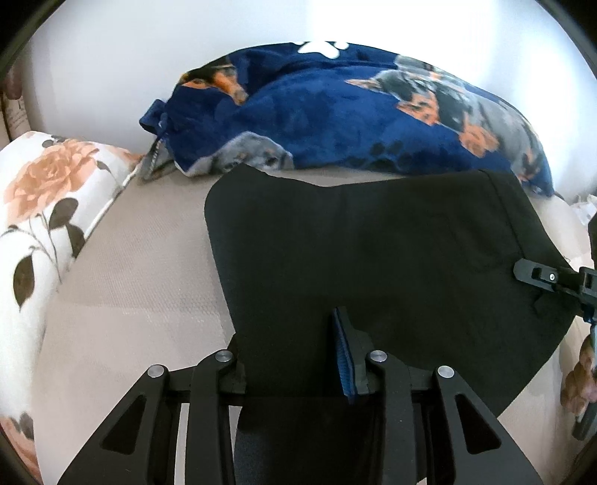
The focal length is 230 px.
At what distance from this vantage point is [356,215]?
0.157m

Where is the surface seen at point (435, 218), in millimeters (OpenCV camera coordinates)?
(102, -26, 151)

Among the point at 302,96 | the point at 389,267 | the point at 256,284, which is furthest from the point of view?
the point at 302,96

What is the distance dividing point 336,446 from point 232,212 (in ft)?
0.478

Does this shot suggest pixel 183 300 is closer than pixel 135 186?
Yes

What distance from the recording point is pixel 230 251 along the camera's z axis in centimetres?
12.5

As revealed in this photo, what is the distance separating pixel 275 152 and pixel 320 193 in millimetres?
107

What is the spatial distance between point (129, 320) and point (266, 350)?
0.121m

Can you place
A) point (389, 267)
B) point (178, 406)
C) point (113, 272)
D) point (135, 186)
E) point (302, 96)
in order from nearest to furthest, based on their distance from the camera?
point (178, 406)
point (389, 267)
point (113, 272)
point (302, 96)
point (135, 186)

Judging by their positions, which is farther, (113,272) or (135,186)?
(135,186)

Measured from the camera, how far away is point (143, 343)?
126 millimetres

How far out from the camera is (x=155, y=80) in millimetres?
267

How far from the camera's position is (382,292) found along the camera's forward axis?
130 mm

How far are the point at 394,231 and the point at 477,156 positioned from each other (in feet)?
0.752

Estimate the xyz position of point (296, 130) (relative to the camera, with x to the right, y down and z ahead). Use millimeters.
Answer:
(-4, -130, 219)

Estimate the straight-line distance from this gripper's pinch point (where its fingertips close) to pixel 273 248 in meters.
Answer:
0.040

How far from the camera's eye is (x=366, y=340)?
0.288 ft

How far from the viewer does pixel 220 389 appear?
63 millimetres

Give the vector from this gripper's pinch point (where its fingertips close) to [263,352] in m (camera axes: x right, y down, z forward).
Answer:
(-0.017, 0.011, -0.033)

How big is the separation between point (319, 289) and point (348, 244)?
37 mm

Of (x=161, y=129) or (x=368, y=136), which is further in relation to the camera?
(x=161, y=129)

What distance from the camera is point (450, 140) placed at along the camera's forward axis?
221 mm

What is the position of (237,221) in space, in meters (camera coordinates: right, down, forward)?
(-0.038, -0.020, 0.139)

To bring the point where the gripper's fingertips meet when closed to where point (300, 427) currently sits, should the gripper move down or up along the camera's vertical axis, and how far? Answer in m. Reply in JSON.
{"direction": "down", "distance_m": 0.044}

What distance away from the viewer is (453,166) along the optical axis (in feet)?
0.795

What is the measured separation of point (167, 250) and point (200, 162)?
108mm

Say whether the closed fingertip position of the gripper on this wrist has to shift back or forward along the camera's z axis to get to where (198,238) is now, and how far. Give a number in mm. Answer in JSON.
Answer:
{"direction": "forward", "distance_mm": 59}
